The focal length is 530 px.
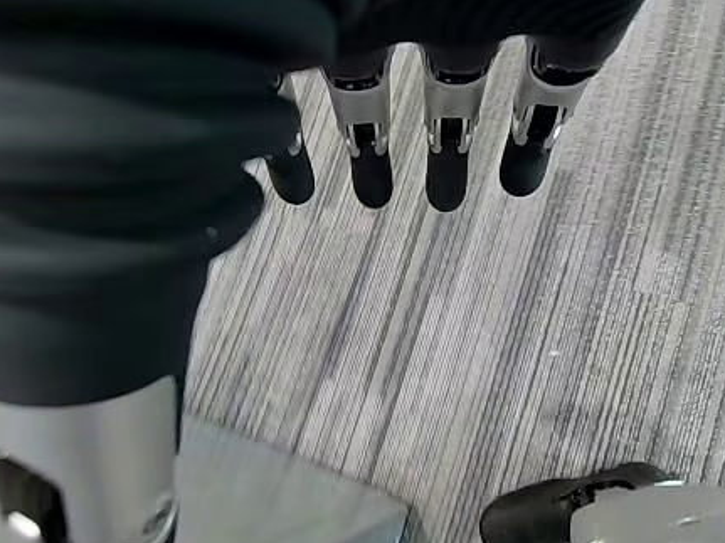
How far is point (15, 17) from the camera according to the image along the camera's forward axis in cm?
4.6

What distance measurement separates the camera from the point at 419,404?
53.0cm

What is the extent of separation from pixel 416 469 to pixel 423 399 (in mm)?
71

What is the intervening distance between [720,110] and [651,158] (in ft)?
0.25

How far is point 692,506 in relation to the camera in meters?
0.26

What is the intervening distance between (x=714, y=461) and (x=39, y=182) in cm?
53.2

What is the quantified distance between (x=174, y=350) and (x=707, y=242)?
0.54 metres

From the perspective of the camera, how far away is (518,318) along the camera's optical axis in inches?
20.45

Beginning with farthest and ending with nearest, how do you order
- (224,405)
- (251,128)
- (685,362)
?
(224,405) > (685,362) > (251,128)

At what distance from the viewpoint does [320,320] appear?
59.1cm

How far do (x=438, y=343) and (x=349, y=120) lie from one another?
0.40 metres

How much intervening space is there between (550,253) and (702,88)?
0.21 m

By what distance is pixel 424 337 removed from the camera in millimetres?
546

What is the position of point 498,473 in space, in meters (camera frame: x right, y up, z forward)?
(0.131, -0.194, 0.486)

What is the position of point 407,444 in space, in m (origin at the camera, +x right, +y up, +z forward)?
(0.046, -0.176, 0.523)

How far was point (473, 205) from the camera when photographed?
0.57 m

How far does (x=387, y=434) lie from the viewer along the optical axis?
533 millimetres

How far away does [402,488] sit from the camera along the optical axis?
514 mm

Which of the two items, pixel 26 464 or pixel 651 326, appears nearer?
pixel 26 464

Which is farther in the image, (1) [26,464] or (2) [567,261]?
(2) [567,261]

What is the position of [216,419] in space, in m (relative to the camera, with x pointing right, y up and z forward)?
(-0.166, -0.169, 0.603)

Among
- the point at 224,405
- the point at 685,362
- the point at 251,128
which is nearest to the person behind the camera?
the point at 251,128

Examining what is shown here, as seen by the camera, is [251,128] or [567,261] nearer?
[251,128]
